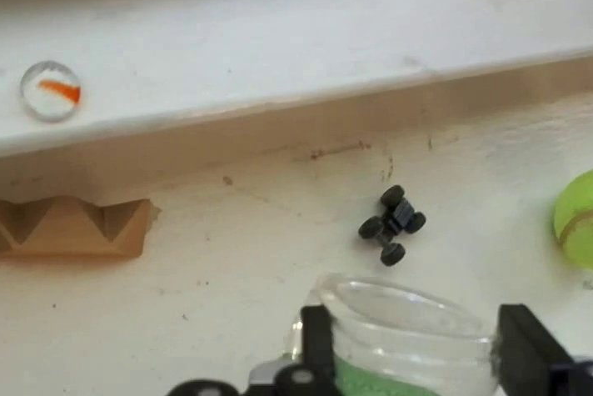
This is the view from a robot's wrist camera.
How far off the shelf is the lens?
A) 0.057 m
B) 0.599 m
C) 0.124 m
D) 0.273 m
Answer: D)
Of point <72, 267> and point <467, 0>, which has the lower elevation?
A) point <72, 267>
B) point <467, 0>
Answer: A)
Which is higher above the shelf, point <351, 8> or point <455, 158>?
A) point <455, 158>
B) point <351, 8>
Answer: B)
